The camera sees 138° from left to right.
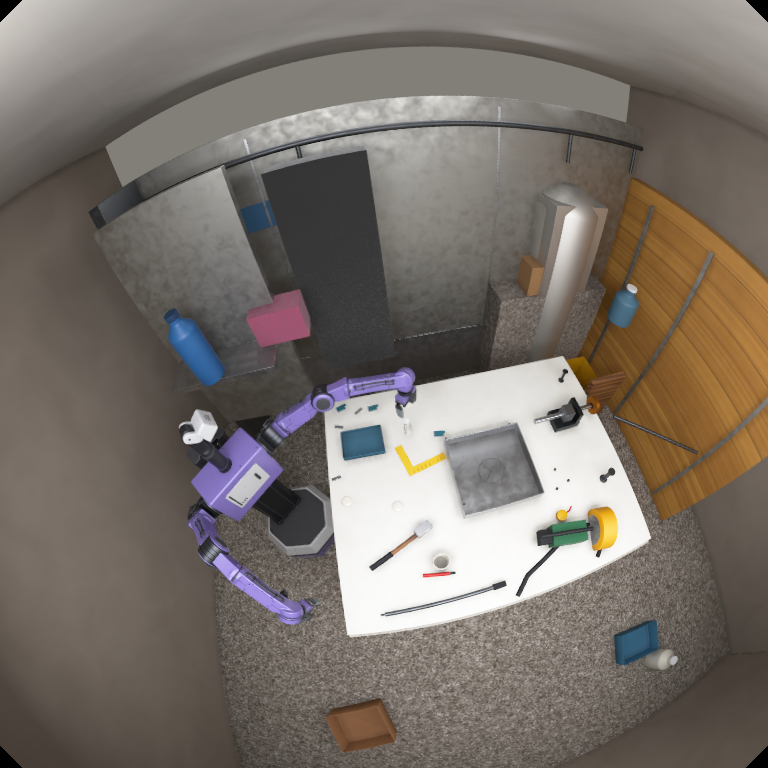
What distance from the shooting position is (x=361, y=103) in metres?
1.087

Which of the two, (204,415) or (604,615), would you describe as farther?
(604,615)

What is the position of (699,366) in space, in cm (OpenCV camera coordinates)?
(197.9, -11.0, 129.0)

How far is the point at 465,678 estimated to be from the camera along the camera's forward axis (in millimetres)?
1345

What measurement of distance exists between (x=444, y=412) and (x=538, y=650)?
5.718 feet

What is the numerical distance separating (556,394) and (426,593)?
1301 mm

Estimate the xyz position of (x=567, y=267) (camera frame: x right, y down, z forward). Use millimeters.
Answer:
(1179, -748, 1714)

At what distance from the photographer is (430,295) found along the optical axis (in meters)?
2.102

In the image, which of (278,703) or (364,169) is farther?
(278,703)

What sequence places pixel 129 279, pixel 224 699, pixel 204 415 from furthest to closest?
pixel 224 699, pixel 129 279, pixel 204 415

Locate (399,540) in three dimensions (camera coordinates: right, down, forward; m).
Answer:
(0.071, 0.714, 1.330)

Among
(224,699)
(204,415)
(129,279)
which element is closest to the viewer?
(204,415)

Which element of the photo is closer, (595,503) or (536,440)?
(595,503)

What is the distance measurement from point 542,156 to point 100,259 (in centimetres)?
271.5

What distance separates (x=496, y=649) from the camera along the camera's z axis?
1439 mm

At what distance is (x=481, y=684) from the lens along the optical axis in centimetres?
129.8

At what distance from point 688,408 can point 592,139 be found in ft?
6.006

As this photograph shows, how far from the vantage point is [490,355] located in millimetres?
2375

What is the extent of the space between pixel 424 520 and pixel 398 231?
5.090 ft

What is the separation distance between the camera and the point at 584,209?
1.409 meters

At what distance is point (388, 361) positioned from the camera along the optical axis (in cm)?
255.8

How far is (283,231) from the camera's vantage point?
1.286 meters

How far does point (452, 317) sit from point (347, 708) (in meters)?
2.825
